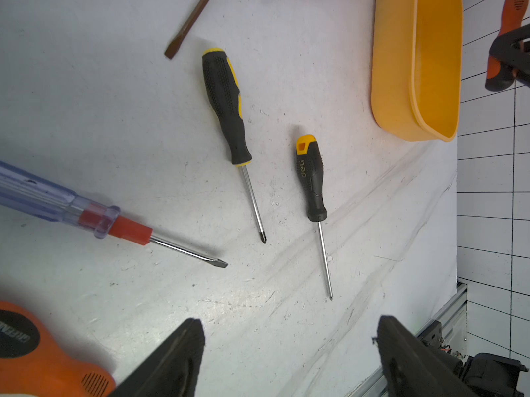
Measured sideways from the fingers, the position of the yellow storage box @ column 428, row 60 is 232 millimetres to the right.
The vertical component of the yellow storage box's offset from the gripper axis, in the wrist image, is 112 millimetres up.
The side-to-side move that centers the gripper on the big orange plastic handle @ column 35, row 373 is 126 millimetres to the left.
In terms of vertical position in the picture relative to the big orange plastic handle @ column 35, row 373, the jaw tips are further up.
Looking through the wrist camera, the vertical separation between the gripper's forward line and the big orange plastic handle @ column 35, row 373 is 38 millimetres down.
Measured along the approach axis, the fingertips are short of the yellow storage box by 345 millimetres.
